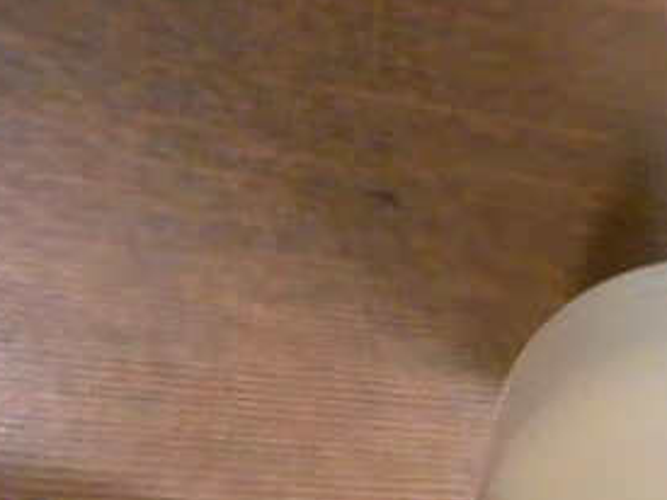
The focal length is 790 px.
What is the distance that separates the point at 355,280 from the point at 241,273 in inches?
0.71

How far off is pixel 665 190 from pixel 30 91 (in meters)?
0.098

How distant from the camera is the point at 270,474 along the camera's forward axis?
14.3cm

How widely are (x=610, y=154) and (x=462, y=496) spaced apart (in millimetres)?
69

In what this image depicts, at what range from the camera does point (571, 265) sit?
12.9 cm

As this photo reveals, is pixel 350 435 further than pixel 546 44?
Yes

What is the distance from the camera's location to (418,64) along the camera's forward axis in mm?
119

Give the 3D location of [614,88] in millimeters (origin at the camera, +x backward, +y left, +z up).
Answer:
(-119, -44, 25)

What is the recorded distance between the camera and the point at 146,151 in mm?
125

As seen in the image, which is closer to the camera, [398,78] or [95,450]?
[398,78]

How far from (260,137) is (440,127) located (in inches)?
1.07

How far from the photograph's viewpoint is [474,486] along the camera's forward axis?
0.471 ft

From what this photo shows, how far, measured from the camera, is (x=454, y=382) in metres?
0.136

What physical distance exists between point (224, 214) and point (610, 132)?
0.062 meters

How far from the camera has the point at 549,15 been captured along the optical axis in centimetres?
11.6

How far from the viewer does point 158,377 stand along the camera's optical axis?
0.137 meters

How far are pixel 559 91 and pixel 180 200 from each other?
0.061 metres

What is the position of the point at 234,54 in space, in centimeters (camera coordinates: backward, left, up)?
(-11.9, 1.4, 2.8)

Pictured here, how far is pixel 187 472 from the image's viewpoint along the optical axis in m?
0.143

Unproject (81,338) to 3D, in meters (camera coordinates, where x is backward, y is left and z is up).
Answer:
(-0.135, 0.040, -0.014)
